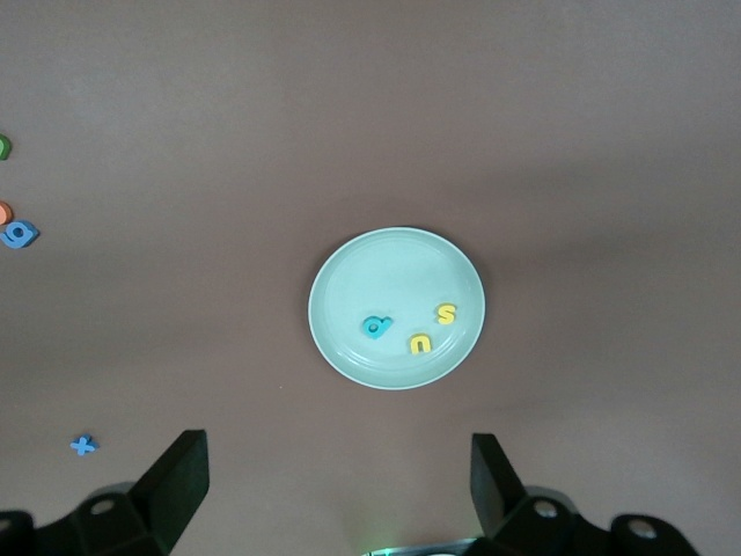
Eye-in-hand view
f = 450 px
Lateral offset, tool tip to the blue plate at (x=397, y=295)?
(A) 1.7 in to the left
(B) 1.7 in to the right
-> (B) 1.7 in to the right
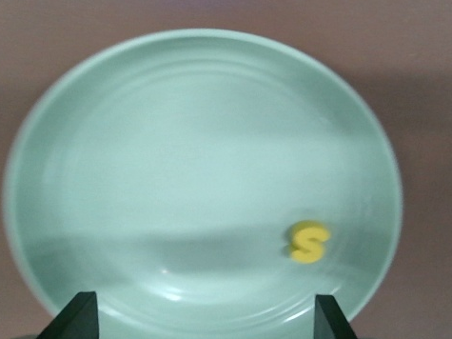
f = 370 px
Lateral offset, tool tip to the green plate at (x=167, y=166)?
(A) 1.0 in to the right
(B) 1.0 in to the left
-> (B) 1.0 in to the left
